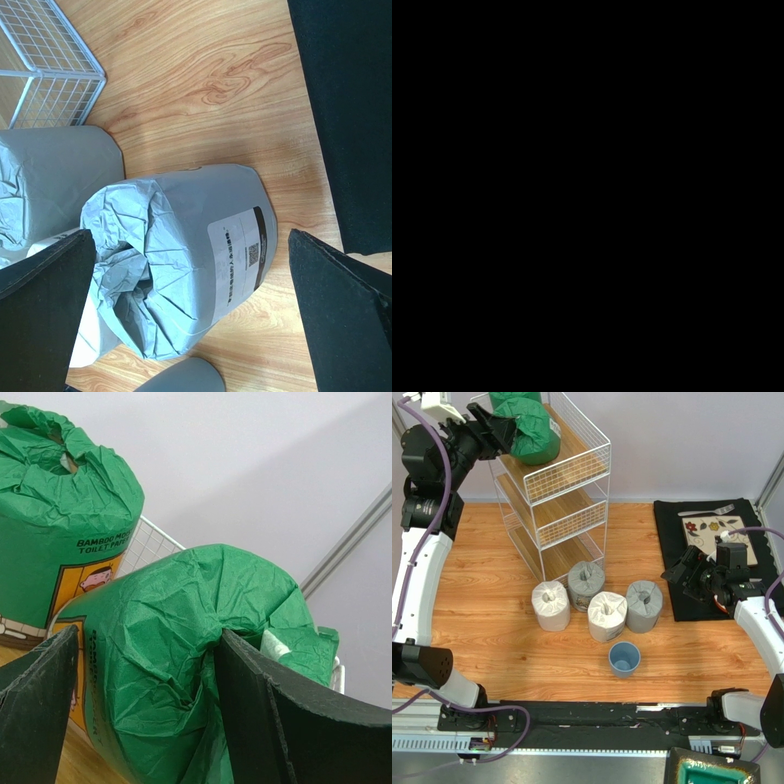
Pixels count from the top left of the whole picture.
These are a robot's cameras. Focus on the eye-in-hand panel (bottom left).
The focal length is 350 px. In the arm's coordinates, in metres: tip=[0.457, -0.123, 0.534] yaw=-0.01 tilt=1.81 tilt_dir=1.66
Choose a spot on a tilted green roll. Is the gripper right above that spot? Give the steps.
Tilted green roll: at (178, 612)
Where the gripper would land: (145, 636)
Offset right in the picture ≈ 0.005 m
Offset up in the picture ≈ -0.006 m (as if seen from straight overhead; perspective puts the point's pixel above the landing spot)
Picture right, in the arm's axes = (cos(yaw), sin(yaw)) = (cos(-0.01), sin(-0.01)) = (1.000, -0.010)
Picture up, in the arm's axes = (-sin(yaw), cos(yaw)) = (0.010, 1.000)
Move = offset right × picture right + offset up × picture up = 0.005 × (1.000, -0.010) + (-0.006) × (0.010, 1.000) = (0.005, -0.006) m
New position = tip + move = (0.457, -0.123) + (0.005, -0.006) = (0.462, -0.129) m
Length of the move = √(0.005² + (-0.006)²) = 0.008 m
Lined up (within 0.02 m)? 0.008 < 0.02, so yes
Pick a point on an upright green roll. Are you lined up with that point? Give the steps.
Upright green roll: at (32, 514)
Where the gripper would land: (145, 636)
Offset right in the picture ≈ -0.065 m
Offset up in the picture ≈ 0.055 m
Picture right, in the arm's axes = (cos(yaw), sin(yaw)) = (cos(-0.01), sin(-0.01)) = (1.000, -0.010)
Picture up, in the arm's axes = (-sin(yaw), cos(yaw)) = (0.010, 1.000)
Move = offset right × picture right + offset up × picture up = -0.065 × (1.000, -0.010) + 0.055 × (0.010, 1.000) = (-0.064, 0.056) m
New position = tip + move = (0.457, -0.123) + (-0.064, 0.056) = (0.393, -0.067) m
Length of the move = √((-0.064)² + 0.056²) = 0.085 m
Lined up (within 0.02 m)? 0.085 ≥ 0.02, so no
